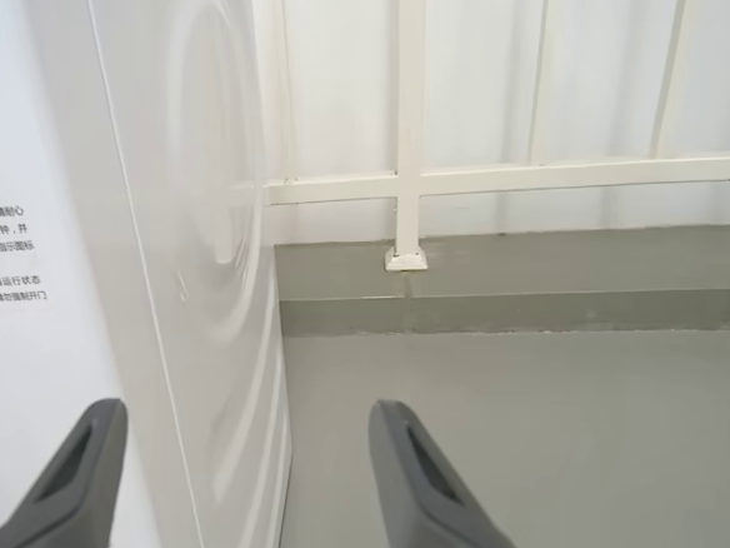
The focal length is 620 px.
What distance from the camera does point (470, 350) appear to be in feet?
3.638

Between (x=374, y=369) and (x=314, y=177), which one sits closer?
(x=374, y=369)

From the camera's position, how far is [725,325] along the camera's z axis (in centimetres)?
115.6

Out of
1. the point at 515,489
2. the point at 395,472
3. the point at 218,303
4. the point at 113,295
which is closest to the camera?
the point at 395,472

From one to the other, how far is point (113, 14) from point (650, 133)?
1.178 meters

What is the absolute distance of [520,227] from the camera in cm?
140.7

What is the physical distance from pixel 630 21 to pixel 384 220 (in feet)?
1.715

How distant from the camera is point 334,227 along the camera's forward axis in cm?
136.4

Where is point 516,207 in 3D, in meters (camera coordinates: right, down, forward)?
(0.299, -0.131, 1.388)

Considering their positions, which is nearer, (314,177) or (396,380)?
(396,380)

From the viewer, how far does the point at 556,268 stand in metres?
1.239

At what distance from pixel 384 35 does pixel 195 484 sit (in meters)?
1.049

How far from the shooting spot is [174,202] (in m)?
0.322

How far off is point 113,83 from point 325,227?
111.9 centimetres

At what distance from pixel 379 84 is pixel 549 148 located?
1.107 feet

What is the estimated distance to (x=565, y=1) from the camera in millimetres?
1193

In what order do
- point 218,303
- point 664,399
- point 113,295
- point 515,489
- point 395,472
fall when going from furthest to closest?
point 664,399 → point 515,489 → point 218,303 → point 113,295 → point 395,472

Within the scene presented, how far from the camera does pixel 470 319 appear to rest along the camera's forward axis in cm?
115.8

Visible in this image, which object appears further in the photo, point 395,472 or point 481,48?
point 481,48

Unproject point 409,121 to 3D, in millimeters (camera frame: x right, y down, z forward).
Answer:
(70, -267, 1189)

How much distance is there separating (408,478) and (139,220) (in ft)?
0.707

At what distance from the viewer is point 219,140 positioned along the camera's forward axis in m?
0.447

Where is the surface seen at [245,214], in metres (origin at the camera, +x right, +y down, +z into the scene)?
(-0.105, -0.053, 0.542)
